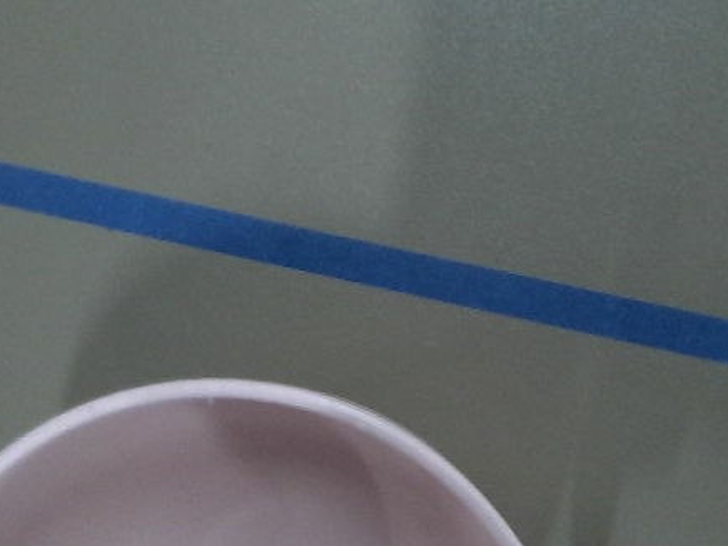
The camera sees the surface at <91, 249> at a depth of one hundred ninety-four millimetres.
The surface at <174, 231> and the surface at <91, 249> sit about twenty-one millimetres from each other.
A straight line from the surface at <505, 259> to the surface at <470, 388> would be thirty-two millimetres long.
